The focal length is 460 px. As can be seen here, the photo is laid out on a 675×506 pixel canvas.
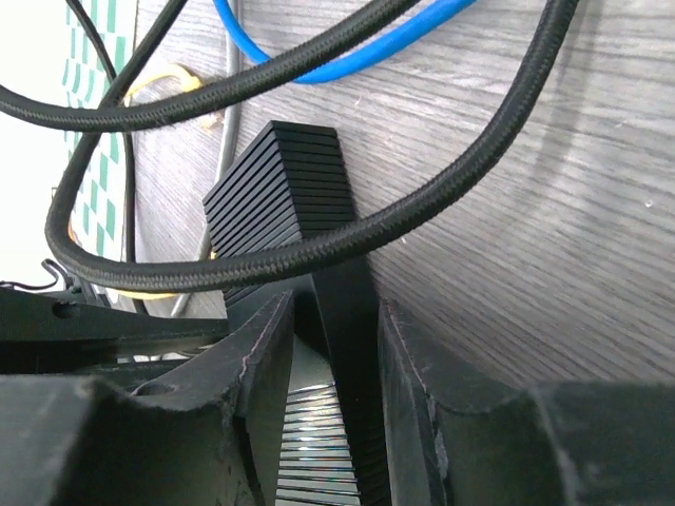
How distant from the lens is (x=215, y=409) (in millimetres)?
56

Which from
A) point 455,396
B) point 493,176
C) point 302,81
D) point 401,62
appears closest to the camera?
point 455,396

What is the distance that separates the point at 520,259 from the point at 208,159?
19.9cm

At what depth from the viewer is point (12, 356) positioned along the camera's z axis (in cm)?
17.8

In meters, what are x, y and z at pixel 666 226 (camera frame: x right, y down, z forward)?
(0.067, -0.005, 0.091)

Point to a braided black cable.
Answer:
(401, 217)

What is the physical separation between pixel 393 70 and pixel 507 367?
98 mm

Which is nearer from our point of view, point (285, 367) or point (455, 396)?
point (455, 396)

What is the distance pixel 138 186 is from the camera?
0.37m

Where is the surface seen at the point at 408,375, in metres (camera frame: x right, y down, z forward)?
(0.013, 0.022, 0.082)

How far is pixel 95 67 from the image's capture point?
0.47 meters

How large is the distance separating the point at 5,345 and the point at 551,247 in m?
0.19

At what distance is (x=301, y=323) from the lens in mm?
145

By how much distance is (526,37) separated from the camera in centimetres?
11.2

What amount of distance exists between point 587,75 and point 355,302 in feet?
0.29

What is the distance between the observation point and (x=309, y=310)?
5.59 inches

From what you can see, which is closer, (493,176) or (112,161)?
(493,176)

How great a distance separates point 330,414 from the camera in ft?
0.45
